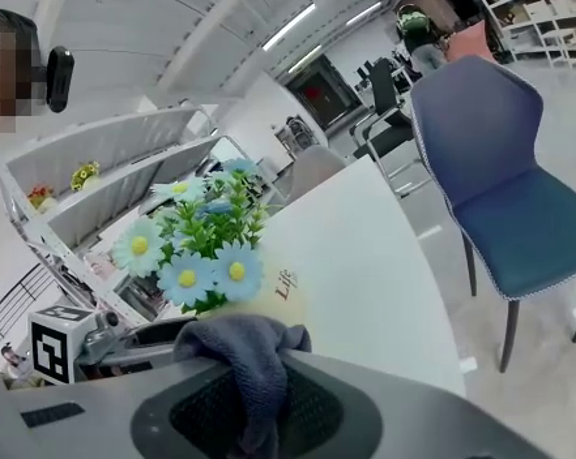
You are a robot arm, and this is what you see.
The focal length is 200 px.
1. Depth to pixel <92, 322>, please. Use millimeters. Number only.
133
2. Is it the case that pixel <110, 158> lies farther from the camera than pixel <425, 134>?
Yes.
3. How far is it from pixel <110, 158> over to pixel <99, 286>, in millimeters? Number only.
1319
